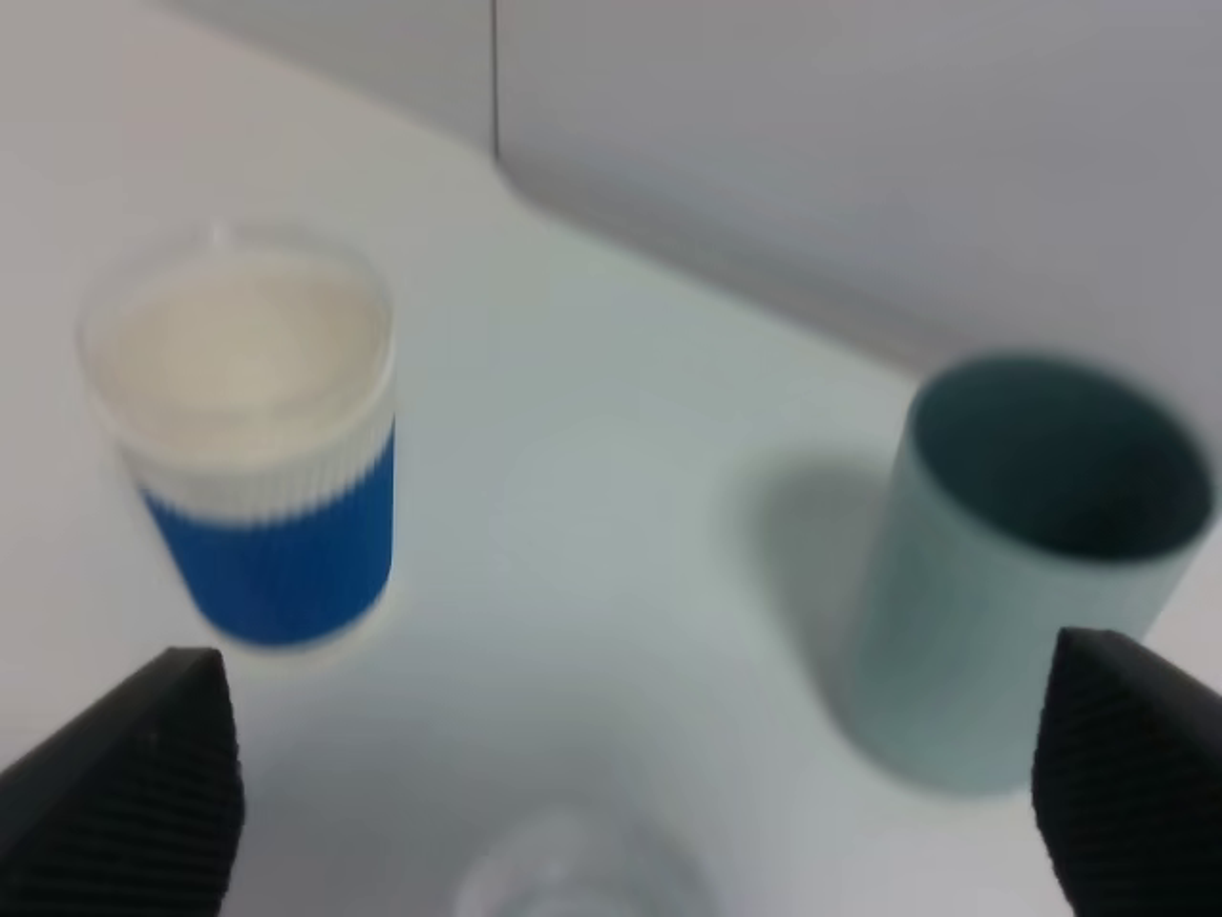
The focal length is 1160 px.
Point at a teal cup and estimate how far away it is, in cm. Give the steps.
Position in the image: (1051, 501)
Opposite edges: (965, 791), (1088, 369)
Apparent span = √((1088 − 965)² + (791 − 369)²) = 440 px
Physical span ≈ 12.2 cm
Distance = focal length × physical span / apparent span = 1160 × 12.2 / 440 = 32.2 cm
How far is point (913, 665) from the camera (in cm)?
30.5
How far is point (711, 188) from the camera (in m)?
0.489
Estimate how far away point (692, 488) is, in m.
0.412
